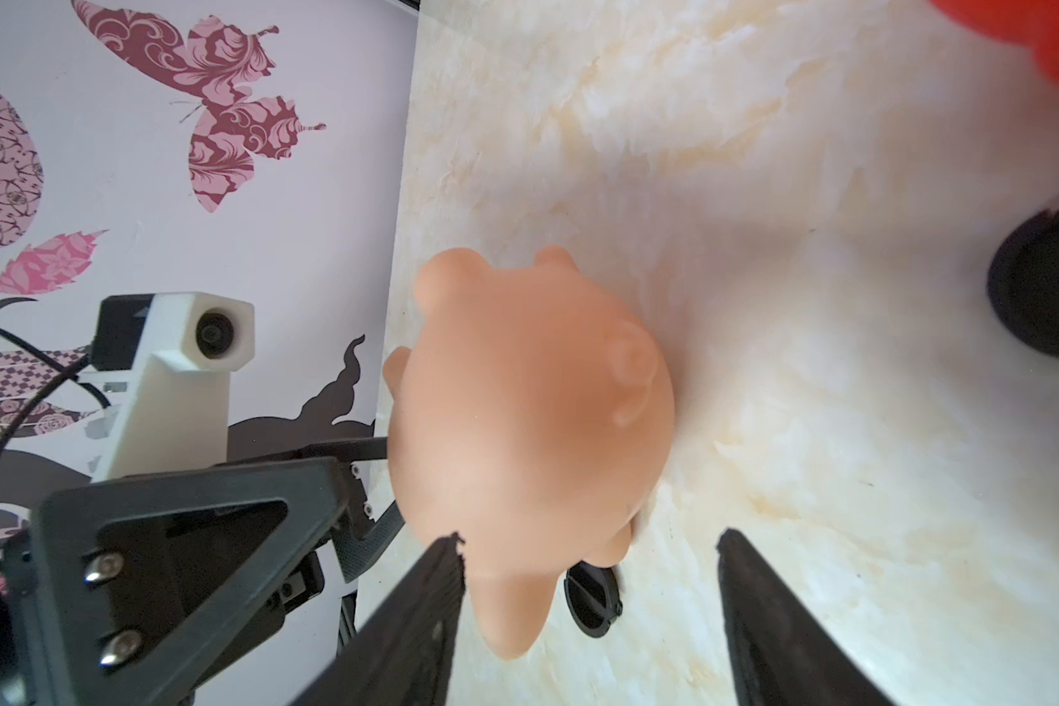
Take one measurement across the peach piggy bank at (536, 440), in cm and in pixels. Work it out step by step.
Physical size ~ 14.7 cm
Endpoints: (420, 270), (618, 561)
Apparent size = sqrt((618 - 420)**2 + (561 - 270)**2) = 352 px
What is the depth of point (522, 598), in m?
0.141
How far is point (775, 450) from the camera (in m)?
0.154
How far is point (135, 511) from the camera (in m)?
0.127
